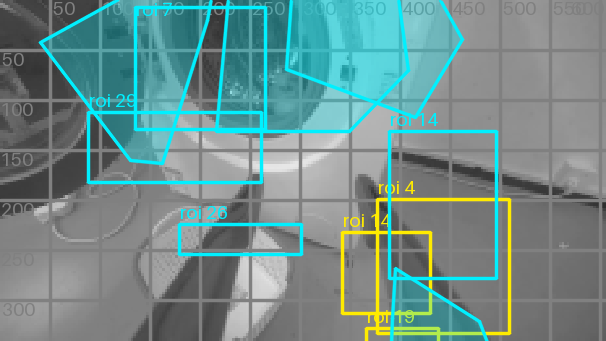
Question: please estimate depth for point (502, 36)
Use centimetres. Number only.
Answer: 64.7

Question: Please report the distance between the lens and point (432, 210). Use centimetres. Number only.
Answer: 79.0

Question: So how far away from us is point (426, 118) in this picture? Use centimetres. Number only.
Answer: 86.0

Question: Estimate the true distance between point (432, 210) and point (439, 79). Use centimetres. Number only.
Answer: 44.7

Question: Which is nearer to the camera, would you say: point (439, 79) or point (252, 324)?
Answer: point (252, 324)

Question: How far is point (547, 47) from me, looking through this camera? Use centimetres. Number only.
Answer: 62.1

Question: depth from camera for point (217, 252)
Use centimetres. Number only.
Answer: 7.2

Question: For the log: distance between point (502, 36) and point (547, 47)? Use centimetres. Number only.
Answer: 13.1

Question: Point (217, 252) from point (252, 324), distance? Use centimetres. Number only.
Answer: 37.6

